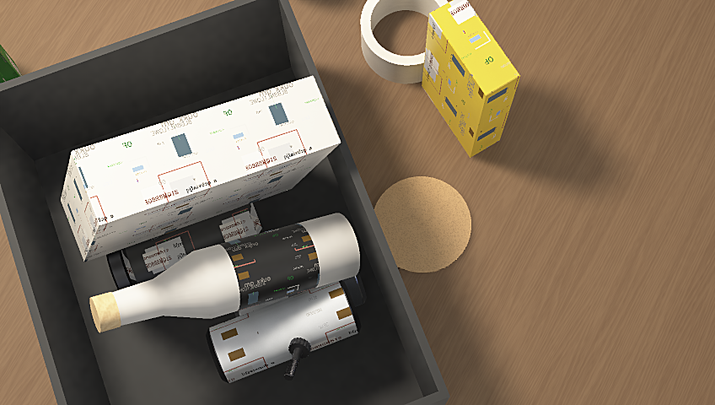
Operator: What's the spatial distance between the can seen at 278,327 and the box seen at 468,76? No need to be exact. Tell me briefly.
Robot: 11 inches
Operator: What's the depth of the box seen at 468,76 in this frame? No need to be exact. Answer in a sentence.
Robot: The depth is 37 inches.
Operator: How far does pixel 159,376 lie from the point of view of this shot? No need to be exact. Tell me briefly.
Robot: Estimated at 41 inches.
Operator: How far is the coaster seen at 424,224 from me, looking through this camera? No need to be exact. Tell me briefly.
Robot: Around 42 inches.
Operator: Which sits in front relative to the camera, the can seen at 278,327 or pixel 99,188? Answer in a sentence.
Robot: That's pixel 99,188.
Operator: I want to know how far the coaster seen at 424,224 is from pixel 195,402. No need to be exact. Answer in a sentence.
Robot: My estimate is 11 inches.
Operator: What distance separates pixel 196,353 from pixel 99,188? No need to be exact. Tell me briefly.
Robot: About 11 inches apart.
